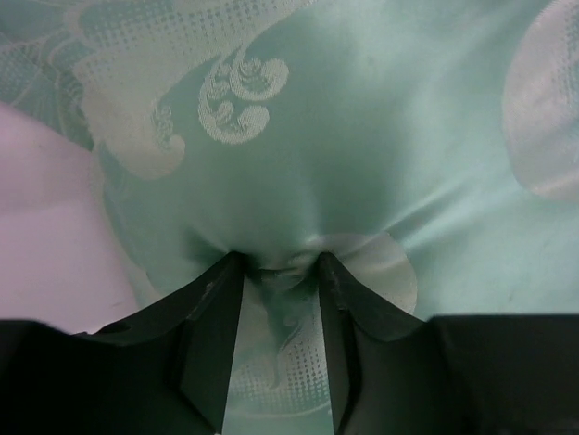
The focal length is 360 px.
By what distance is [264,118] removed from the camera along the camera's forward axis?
0.431 ft

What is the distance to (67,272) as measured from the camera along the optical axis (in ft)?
0.557

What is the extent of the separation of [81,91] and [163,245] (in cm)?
6.5

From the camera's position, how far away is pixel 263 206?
140 millimetres

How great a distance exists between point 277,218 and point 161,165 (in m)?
0.049

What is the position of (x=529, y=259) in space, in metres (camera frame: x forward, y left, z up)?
(0.154, -0.104, -0.018)

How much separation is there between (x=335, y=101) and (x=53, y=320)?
0.549 ft

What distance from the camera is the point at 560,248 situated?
152 mm

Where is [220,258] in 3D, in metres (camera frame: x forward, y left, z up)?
(0.150, 0.028, -0.017)

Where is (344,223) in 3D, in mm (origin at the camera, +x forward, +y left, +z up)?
(144, -22, -3)

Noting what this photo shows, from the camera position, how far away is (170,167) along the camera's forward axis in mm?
138

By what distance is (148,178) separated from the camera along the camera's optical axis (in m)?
0.141

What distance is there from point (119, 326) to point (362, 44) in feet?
0.370

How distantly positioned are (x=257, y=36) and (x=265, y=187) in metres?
0.053

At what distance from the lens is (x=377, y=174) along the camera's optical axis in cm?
13.8

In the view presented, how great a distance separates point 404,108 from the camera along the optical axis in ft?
0.429

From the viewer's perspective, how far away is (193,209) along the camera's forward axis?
143 mm

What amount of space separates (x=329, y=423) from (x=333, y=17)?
0.167m
